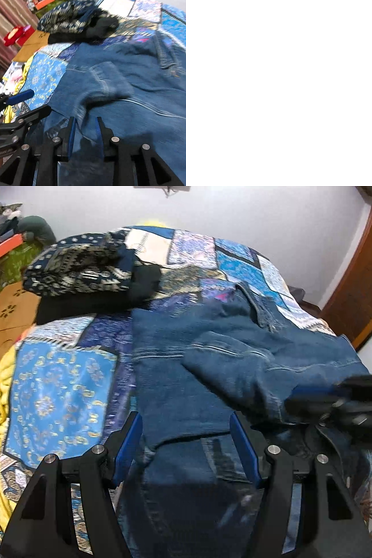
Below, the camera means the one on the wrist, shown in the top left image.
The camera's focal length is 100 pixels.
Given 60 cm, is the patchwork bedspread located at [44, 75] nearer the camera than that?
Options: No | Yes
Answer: Yes
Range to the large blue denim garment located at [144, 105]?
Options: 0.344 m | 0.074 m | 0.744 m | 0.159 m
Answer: 0.159 m
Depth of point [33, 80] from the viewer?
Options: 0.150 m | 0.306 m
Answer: 0.306 m
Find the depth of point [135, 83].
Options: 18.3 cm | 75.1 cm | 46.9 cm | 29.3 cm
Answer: 18.3 cm
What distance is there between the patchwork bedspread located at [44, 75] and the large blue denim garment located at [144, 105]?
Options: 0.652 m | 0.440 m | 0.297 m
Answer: 0.297 m
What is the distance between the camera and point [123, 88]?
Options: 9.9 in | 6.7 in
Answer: 6.7 in
